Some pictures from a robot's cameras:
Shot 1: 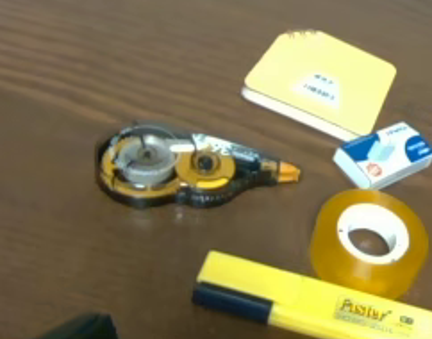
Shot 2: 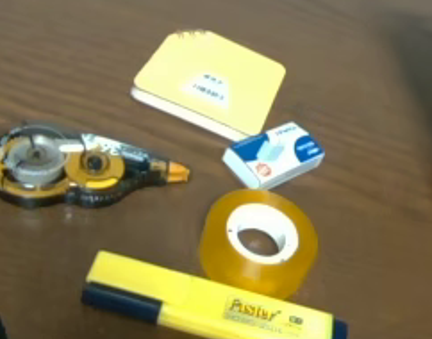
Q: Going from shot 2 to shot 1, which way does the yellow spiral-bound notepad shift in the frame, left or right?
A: right
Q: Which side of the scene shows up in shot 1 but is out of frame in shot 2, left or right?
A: left
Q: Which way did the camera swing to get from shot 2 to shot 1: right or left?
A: left
